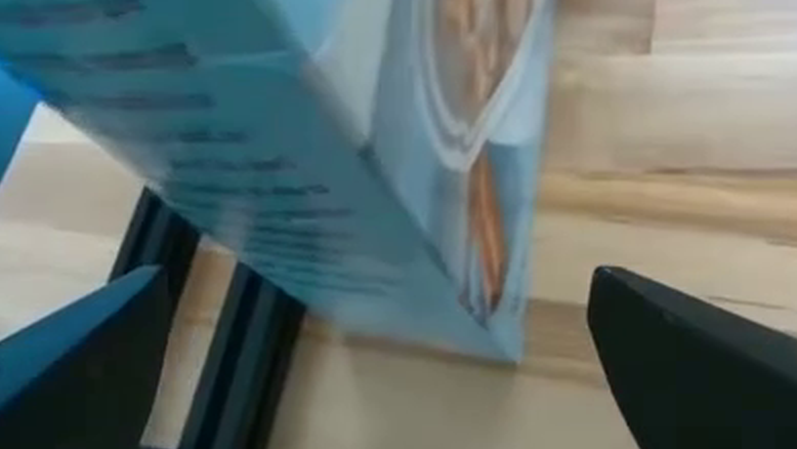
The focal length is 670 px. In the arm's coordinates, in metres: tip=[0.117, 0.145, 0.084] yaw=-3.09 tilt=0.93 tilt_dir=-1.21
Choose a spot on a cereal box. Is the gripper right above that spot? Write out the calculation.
Cereal box: pixel (337, 70)
Going straight down, the gripper lands at: (492, 407)
Error right in the picture ≈ 0.006 m (measured in the arm's xy plane; from this camera angle, the point appears left of the landing spot)
Error up in the picture ≈ 0.019 m
Picture right, in the arm's axes = (cos(yaw), sin(yaw)) = (cos(-3.09), sin(-3.09)) = (-0.999, -0.052)
Picture up, in the arm's axes = (-sin(yaw), cos(yaw)) = (0.052, -0.999)
Move = error right · picture right + error up · picture up = 0.006 · (-0.999, -0.052) + 0.019 · (0.052, -0.999) = (-0.005, -0.019) m
Goal = tip + move = (0.117, 0.145) + (-0.005, -0.019) = (0.112, 0.126) m
Distance to move = √((-0.005)² + (-0.019)²) = 0.01965 m
Lined up (within 0.02 m)? 0.01965 < 0.02, so yes
